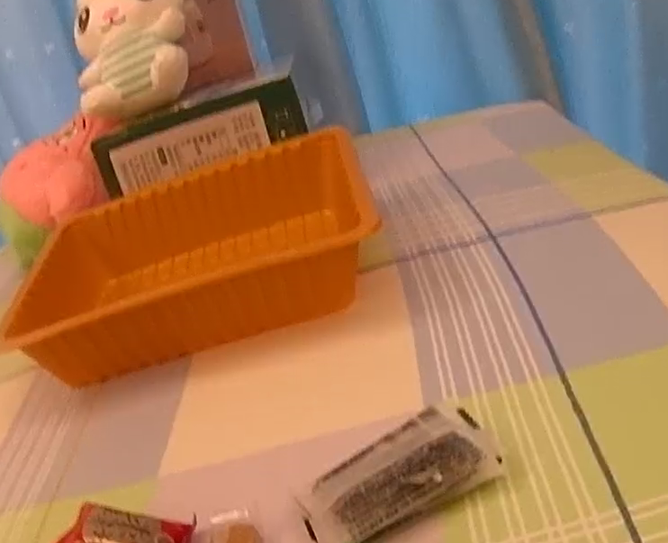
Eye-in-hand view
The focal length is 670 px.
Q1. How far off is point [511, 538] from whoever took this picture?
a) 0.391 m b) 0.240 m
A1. b

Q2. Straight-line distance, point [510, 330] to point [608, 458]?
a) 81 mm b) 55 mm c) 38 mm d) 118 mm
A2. d

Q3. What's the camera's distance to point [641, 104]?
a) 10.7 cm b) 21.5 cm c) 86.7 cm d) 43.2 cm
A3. c

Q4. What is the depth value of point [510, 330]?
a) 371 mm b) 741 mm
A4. a

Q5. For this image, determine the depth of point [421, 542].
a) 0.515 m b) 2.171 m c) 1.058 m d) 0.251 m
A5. d

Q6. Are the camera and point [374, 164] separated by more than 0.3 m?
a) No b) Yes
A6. b

